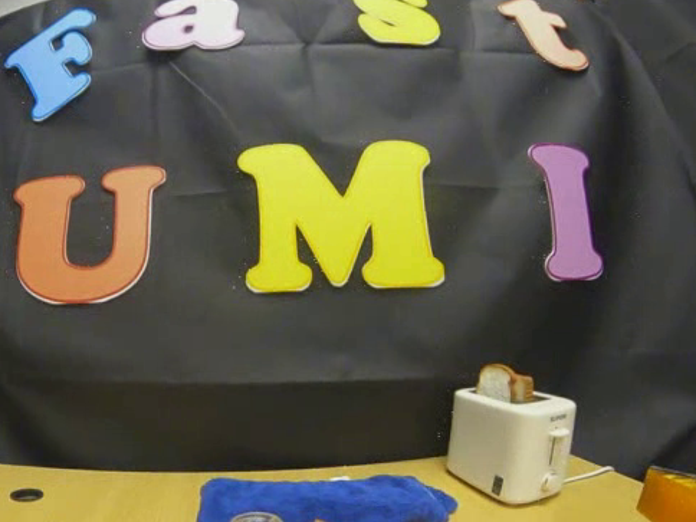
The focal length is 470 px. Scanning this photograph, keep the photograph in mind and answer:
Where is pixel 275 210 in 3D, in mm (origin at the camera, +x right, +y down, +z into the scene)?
(-115, -94, 738)

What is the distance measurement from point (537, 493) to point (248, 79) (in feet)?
2.958

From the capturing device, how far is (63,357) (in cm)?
61.7

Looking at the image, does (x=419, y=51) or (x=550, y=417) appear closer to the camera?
(x=550, y=417)

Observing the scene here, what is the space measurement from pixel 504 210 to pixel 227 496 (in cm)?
70.6

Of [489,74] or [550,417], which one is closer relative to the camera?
[550,417]

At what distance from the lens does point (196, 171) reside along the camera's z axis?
2.435 ft

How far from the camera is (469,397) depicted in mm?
683

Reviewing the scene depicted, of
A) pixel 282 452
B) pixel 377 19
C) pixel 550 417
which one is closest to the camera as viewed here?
pixel 550 417

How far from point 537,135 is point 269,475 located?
2.875 ft

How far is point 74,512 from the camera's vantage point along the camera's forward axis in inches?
16.52

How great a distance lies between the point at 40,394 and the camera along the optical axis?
1.969ft

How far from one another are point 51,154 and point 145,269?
34.4 centimetres

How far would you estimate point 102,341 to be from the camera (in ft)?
2.098

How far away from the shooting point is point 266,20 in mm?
832

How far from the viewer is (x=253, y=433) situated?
0.672m

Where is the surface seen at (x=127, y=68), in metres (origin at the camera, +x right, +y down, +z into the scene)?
(-0.395, -0.470, 0.781)

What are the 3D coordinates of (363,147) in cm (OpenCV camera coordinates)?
(3.8, -22.6, 79.1)

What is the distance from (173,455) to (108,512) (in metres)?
0.204

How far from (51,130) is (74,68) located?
18.0cm

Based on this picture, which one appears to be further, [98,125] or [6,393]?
[98,125]

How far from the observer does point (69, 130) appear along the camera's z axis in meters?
0.737

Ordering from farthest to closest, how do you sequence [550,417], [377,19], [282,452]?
[377,19]
[282,452]
[550,417]
